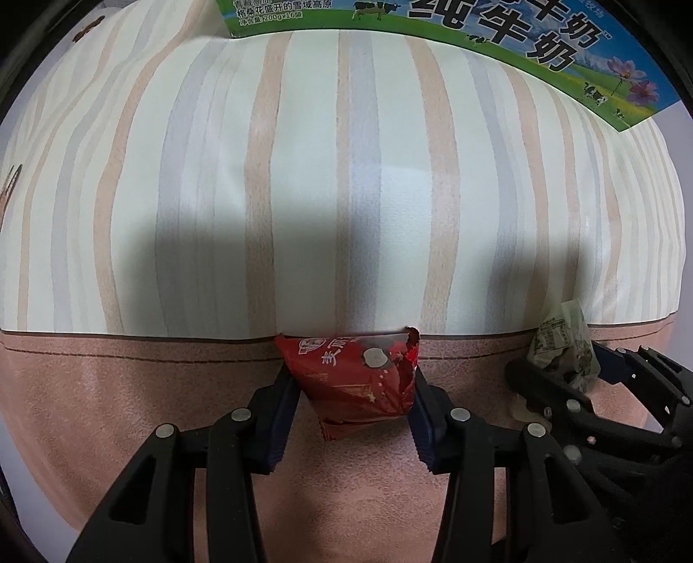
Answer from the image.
Operator: How far is the point at <445, 433> from where the picture was taken?
Robot: 2.7 inches
Operator: Can you measure the point at <535, 355> to the point at <555, 415>?
Robot: 1.8 inches
Operator: Tell me: the point at <535, 355> or the point at <555, 415>, which is nearer the camera?
Robot: The point at <555, 415>
